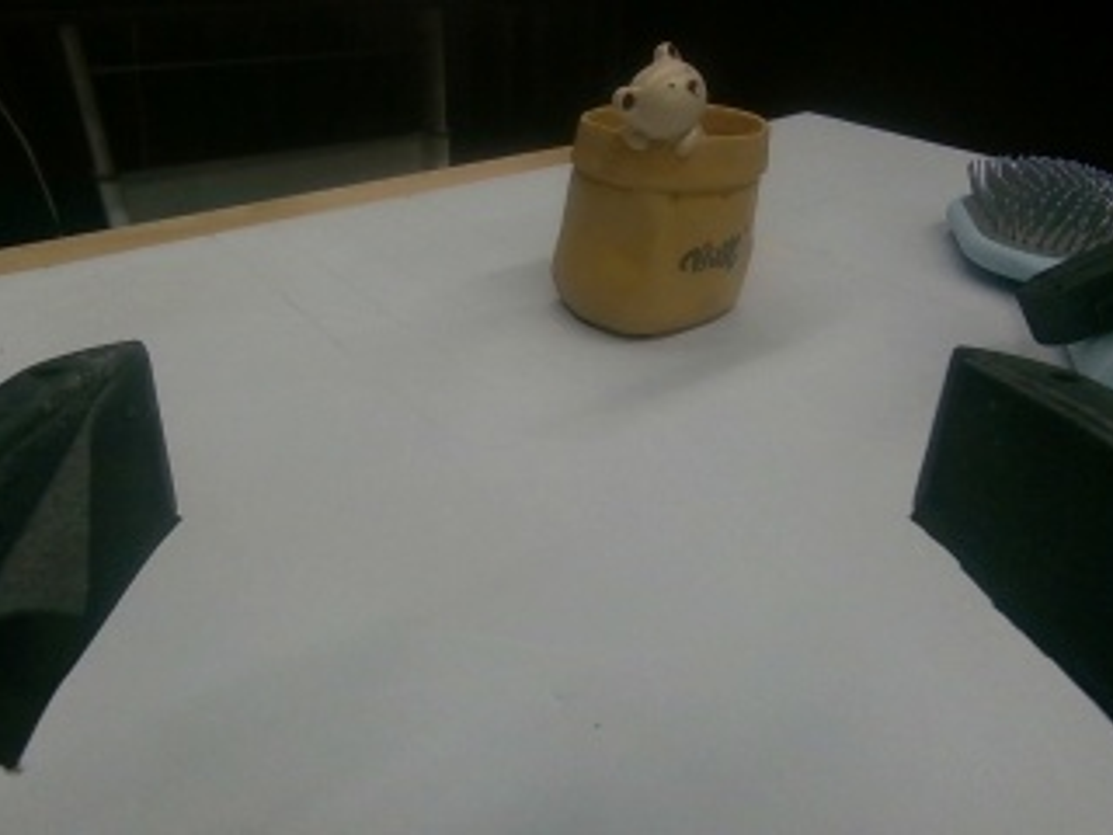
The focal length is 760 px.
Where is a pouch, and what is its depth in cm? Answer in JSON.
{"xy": [659, 217], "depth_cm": 28.3}
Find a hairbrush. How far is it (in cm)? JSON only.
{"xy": [1055, 213], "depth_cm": 34.8}
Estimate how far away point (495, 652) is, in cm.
17.7
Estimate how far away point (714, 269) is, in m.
0.30
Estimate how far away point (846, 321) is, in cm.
32.6
